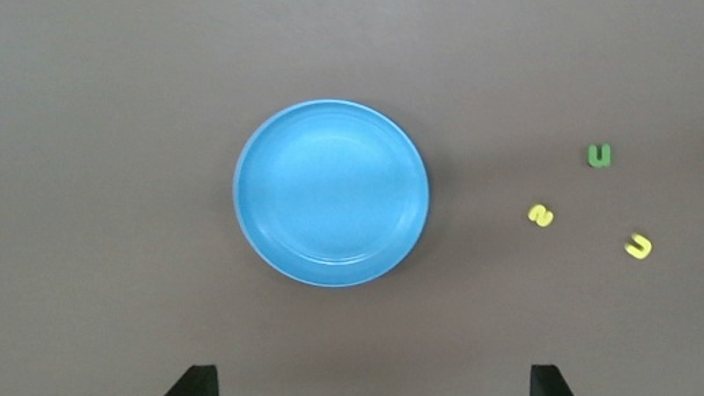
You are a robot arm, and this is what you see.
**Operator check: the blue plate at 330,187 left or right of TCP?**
Left

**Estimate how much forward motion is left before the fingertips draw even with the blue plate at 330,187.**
~399 mm

